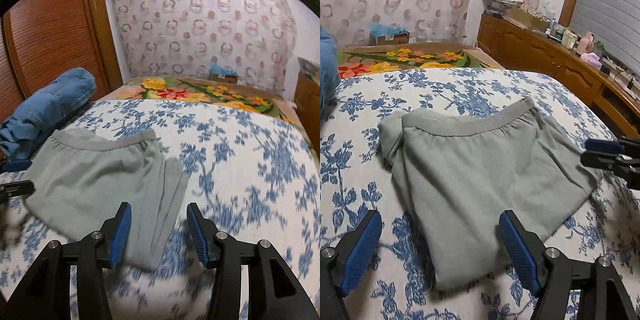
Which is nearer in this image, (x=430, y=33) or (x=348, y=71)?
(x=348, y=71)

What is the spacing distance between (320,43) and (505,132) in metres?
0.232

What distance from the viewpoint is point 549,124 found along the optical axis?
0.249m

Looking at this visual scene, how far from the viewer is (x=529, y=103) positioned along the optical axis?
238 mm

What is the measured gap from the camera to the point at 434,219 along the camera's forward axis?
0.113 meters

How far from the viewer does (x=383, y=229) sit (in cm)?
12.0

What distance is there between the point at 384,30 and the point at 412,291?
1908 mm

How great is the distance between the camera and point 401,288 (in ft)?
0.324

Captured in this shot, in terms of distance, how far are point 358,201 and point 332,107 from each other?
0.140 meters

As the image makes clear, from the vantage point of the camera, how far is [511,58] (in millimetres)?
1675

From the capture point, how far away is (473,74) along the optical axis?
1.052ft

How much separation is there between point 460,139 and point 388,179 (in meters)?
0.068

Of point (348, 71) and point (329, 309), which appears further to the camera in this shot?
point (348, 71)

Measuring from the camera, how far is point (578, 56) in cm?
126.9

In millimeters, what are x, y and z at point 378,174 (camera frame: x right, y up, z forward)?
(-85, -12, 148)

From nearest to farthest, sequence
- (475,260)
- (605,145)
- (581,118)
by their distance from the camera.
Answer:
(475,260)
(605,145)
(581,118)

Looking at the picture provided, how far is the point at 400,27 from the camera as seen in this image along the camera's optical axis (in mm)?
1458

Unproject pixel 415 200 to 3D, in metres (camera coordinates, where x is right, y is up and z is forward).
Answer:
(-0.041, -0.026, 0.119)

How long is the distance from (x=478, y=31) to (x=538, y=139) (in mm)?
2228

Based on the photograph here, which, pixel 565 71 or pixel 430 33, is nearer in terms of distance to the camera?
pixel 565 71

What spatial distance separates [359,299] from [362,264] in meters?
0.046

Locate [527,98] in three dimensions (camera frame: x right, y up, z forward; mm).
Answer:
(65, 78, 242)

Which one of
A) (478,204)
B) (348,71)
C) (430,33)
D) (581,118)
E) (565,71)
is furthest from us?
(430,33)
